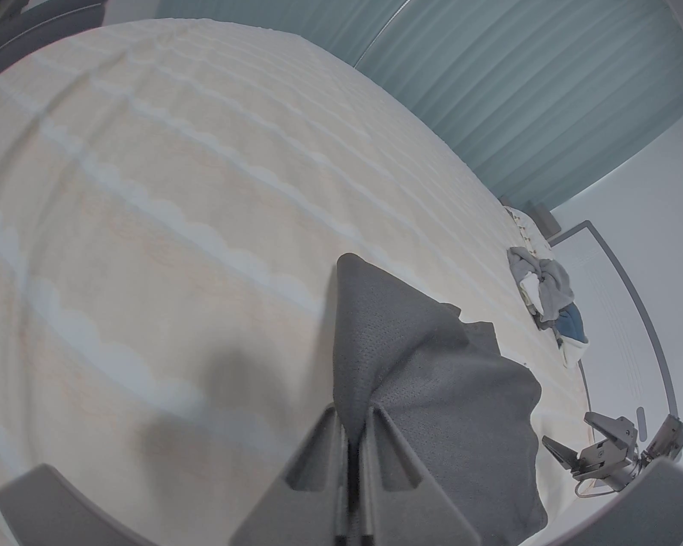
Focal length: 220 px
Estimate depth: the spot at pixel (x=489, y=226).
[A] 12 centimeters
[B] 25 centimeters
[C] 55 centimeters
C
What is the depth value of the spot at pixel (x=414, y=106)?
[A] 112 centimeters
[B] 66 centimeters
A
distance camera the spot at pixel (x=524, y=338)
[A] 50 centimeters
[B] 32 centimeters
B
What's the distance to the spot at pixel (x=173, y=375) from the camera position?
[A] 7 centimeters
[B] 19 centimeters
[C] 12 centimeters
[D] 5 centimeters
A
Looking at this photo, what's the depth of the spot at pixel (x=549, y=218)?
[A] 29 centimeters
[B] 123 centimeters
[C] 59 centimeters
B
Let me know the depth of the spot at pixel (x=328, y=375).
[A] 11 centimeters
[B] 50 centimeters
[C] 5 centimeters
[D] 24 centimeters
A
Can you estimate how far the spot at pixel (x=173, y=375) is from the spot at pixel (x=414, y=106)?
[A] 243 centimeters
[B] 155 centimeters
B
